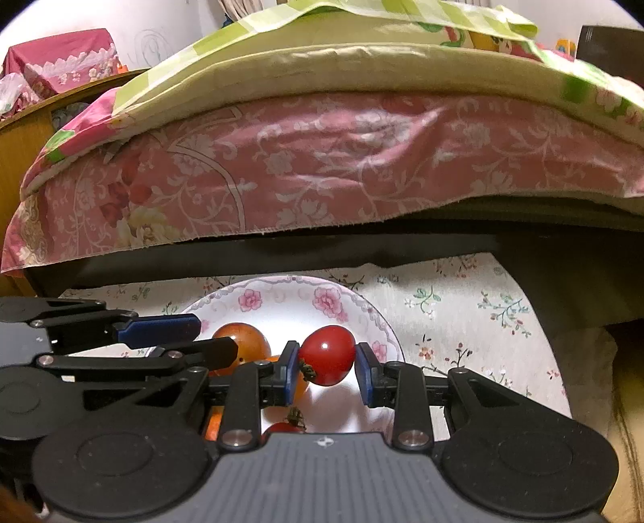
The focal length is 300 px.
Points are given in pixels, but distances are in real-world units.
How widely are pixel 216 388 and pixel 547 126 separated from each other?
0.968 ft

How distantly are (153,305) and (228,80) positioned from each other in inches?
9.06

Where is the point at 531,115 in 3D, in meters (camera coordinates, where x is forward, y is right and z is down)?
(0.183, 0.173, -0.140)

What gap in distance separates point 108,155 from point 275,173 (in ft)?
0.616

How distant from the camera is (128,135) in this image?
220mm

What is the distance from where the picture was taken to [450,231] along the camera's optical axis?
239 mm

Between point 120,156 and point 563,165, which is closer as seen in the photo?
point 563,165

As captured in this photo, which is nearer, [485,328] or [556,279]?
[485,328]

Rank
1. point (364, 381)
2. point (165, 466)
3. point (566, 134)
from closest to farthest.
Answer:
point (165, 466) → point (364, 381) → point (566, 134)

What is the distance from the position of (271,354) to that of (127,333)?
0.339ft

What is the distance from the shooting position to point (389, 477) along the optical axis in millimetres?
45

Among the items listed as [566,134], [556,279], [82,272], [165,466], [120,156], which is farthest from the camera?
[82,272]

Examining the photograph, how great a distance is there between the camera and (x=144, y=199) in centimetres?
24.6

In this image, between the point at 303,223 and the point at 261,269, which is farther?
the point at 261,269

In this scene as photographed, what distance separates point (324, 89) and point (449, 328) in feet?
0.706

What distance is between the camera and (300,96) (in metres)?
0.218

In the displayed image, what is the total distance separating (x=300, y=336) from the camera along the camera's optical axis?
219 millimetres

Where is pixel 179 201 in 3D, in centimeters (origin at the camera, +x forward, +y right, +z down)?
(24.4, -13.5, -7.2)

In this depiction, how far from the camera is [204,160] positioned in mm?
228

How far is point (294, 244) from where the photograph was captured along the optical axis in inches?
10.05

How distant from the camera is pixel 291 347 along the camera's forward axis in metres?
0.128

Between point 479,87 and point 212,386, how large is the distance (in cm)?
26.9

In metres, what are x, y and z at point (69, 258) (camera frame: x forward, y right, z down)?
(0.286, -0.341, -0.029)
